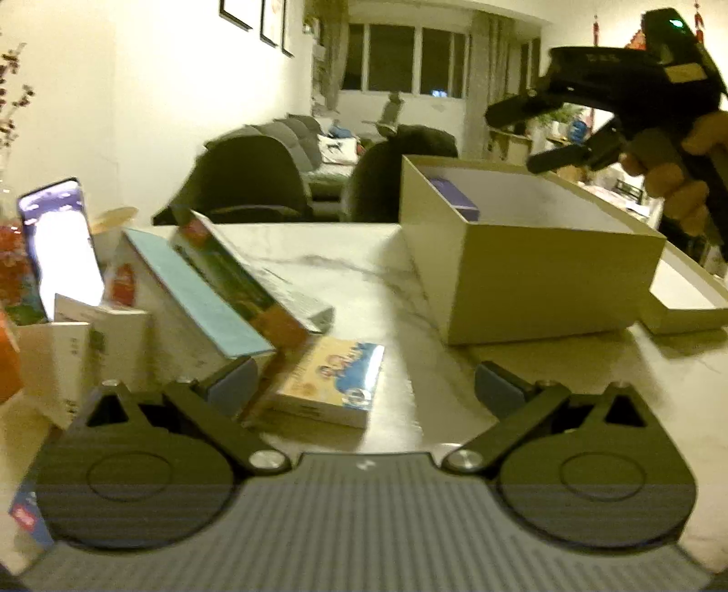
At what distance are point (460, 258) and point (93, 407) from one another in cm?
23.1

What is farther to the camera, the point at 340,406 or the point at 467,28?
the point at 467,28

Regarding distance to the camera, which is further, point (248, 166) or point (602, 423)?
point (248, 166)

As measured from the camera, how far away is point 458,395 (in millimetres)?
232

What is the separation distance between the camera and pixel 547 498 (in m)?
0.046

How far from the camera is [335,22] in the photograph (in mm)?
3262

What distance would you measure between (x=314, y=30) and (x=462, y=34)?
1983 mm

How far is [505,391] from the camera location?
105 millimetres

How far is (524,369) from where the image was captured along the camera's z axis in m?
0.253

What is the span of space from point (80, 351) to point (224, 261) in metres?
0.107

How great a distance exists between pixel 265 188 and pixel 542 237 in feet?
3.460

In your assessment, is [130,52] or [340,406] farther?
[130,52]

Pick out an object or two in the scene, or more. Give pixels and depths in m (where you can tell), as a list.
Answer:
- marble table (410,283)
- tilted teal box (200,296): 0.173 m
- purple box (455,198)
- open beige carton (537,283): 0.252 m
- lit phone (59,246)
- small colourful box (330,380): 0.212 m

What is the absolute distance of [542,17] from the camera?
2452 millimetres

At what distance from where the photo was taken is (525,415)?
0.075 meters

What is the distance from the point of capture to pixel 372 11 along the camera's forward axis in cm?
332.9

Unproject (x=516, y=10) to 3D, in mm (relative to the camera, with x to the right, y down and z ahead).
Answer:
(1615, -2977, 2512)

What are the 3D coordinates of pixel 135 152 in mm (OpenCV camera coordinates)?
(-577, -328, 652)
